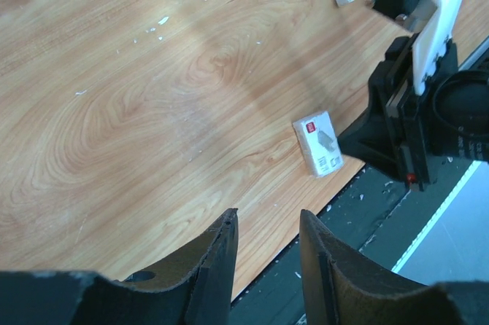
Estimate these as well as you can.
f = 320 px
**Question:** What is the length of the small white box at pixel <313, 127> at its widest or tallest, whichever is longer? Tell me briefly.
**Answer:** close to 5.5 cm

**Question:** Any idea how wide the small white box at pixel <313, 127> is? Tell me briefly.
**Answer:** Looks like 3.3 cm.

